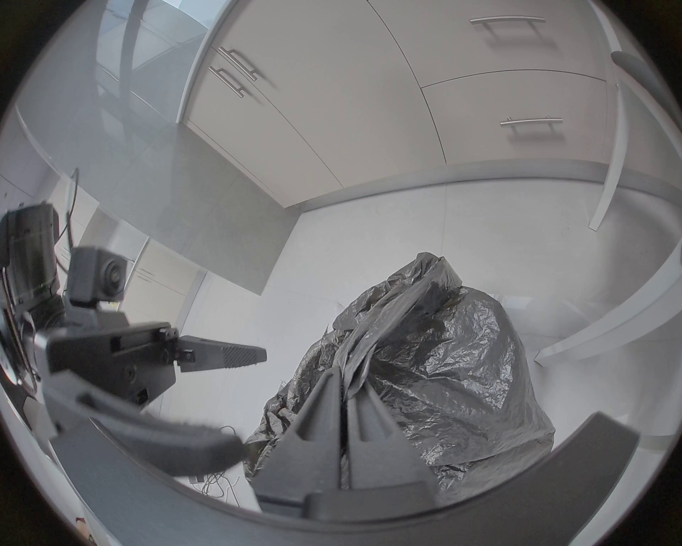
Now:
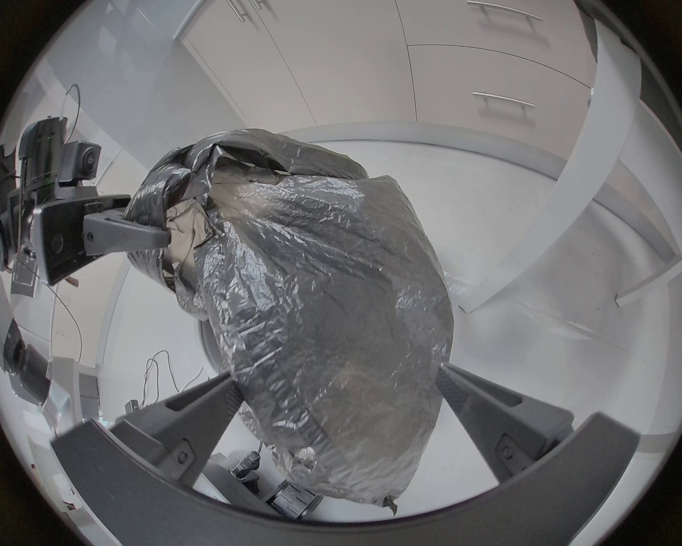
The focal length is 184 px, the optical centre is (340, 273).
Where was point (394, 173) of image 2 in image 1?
[437, 224]
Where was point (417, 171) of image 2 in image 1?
[460, 217]
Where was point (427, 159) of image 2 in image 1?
[465, 199]
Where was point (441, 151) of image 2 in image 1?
[476, 186]
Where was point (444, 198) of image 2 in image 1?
[497, 242]
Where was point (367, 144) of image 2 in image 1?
[398, 195]
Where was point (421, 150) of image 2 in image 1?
[456, 190]
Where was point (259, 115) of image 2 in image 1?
[283, 187]
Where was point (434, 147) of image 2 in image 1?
[467, 183]
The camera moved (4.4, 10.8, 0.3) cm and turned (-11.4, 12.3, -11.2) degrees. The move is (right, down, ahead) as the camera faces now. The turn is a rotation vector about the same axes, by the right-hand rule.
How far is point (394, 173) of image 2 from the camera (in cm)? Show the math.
Match in image 1: (437, 224)
Lens distortion: too large to triangulate
Depth by eye ~ 50.9 cm
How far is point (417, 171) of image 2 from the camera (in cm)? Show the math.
Match in image 1: (460, 217)
Lens distortion: too large to triangulate
Depth by eye ~ 48.3 cm
